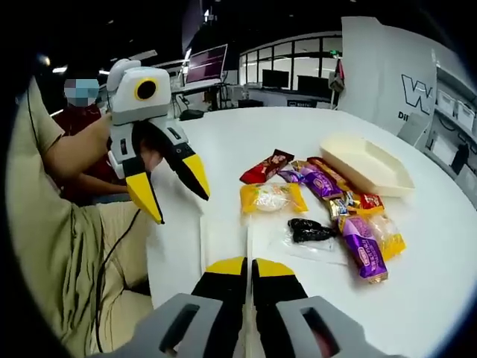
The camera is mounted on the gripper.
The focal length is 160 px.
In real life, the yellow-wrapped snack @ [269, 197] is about 0.069 m long.
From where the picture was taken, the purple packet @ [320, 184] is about 0.184 m away.
